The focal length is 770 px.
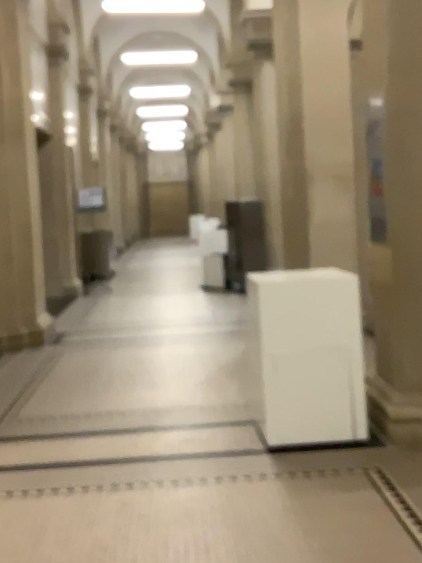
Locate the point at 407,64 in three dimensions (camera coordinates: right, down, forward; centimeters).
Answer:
(115, -126, 441)

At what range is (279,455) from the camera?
4466 mm

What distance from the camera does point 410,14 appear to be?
4.39 meters

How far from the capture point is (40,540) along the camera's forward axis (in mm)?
3492

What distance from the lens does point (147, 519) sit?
3673mm

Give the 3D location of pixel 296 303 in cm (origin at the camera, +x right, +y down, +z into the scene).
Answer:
(50, 12, 452)

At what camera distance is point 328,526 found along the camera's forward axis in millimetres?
3506

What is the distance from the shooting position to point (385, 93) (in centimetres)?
449

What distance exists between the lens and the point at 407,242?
14.8ft

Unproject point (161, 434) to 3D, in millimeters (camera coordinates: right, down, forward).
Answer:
(-310, 957, 4909)

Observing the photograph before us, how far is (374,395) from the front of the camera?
15.7 feet

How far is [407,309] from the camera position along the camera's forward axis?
4.62 m
